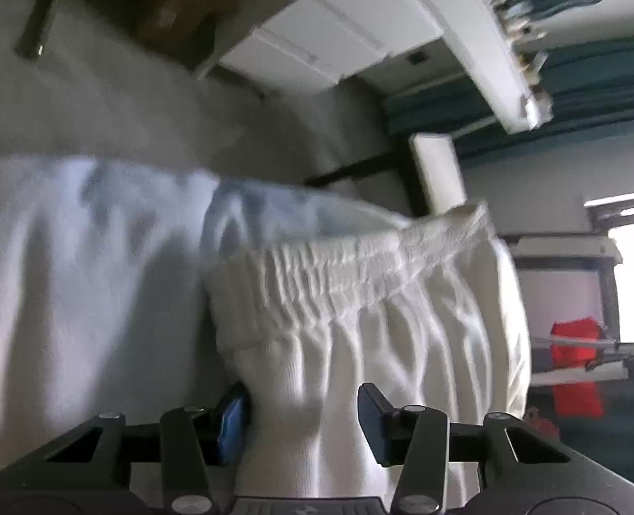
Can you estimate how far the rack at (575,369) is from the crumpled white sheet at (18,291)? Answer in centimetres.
136 centimetres
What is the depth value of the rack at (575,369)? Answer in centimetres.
102 centimetres
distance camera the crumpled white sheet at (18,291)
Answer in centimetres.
11 centimetres
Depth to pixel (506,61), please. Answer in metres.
1.06 metres
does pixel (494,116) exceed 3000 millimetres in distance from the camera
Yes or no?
no
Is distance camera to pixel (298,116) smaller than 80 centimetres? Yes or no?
no
